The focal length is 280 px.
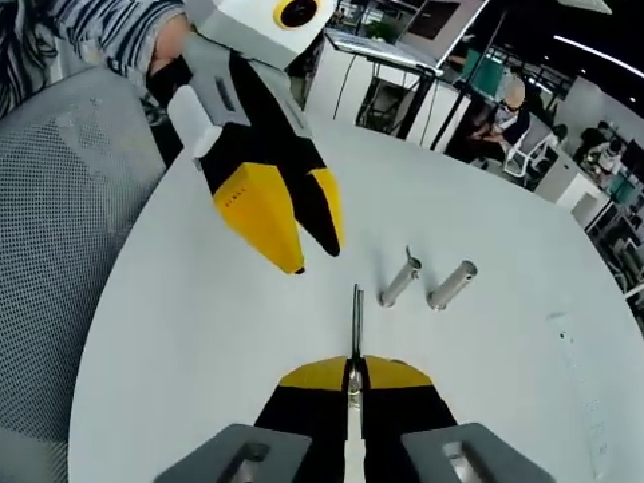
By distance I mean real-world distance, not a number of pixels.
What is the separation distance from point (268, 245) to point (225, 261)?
15.9 cm

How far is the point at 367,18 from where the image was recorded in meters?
3.38

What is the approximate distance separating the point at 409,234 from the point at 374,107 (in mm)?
2450

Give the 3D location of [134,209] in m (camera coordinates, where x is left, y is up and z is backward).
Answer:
(0.215, 0.034, -0.271)

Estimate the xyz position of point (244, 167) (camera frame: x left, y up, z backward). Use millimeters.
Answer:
(31, 28, -105)

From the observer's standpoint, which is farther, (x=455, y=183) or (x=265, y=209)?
(x=455, y=183)

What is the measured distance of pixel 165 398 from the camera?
0.16m

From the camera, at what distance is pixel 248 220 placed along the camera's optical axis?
111 millimetres

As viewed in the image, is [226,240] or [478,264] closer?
[226,240]

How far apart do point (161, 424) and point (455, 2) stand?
943 mm

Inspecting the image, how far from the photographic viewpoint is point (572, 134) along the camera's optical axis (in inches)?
132.02

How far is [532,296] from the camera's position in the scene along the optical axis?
349 mm

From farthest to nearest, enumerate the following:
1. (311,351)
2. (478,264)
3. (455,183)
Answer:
(455,183)
(478,264)
(311,351)

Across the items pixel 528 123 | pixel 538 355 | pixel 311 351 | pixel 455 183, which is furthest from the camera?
pixel 528 123

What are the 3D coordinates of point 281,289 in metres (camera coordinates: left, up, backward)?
(0.037, -0.044, -0.253)

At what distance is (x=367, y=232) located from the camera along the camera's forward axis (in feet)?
1.12

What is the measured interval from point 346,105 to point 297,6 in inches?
80.63

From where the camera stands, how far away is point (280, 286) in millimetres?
255

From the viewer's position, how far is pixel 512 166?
6.885 ft

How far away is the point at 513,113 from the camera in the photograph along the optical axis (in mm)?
1801

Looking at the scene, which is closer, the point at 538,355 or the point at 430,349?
the point at 430,349

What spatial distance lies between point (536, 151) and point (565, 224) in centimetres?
306.8

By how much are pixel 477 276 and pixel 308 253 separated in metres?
0.23
